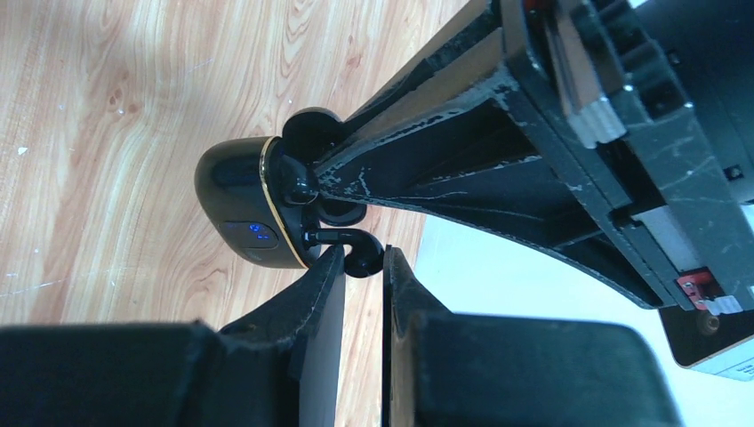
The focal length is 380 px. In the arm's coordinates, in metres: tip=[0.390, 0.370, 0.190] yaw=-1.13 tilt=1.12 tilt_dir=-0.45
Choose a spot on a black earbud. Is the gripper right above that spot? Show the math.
Black earbud: at (364, 257)
Going straight down, the gripper lands at: (135, 203)
Error right in the picture ≈ -0.007 m (as if seen from straight overhead; perspective puts the point's pixel right of the landing spot)
Error up in the picture ≈ 0.004 m
Picture right, in the arm's axes = (cos(yaw), sin(yaw)) = (cos(-1.13), sin(-1.13)) = (0.427, -0.904)
Picture up, in the arm's axes = (-sin(yaw), cos(yaw)) = (0.904, 0.427)
Move = error right · picture right + error up · picture up = -0.007 · (0.427, -0.904) + 0.004 · (0.904, 0.427) = (0.001, 0.008) m
Goal = tip + move = (0.390, 0.370) + (0.001, 0.008) = (0.391, 0.378) m
Length of the move = √(0.001² + 0.008²) = 0.008 m
Lined up (within 0.02 m)? 0.008 < 0.02, so yes
